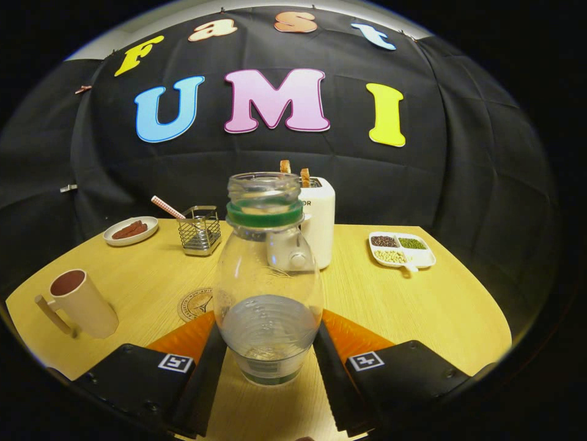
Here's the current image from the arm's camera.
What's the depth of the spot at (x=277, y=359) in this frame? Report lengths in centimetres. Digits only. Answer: 9.0
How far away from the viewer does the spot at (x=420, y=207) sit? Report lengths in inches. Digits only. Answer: 27.1
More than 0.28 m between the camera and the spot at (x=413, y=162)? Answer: Yes
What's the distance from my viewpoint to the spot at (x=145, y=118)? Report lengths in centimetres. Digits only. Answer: 52.6
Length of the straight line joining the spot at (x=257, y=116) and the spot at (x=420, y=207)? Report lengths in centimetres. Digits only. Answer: 71.0
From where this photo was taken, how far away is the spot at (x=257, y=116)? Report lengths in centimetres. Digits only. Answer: 56.0
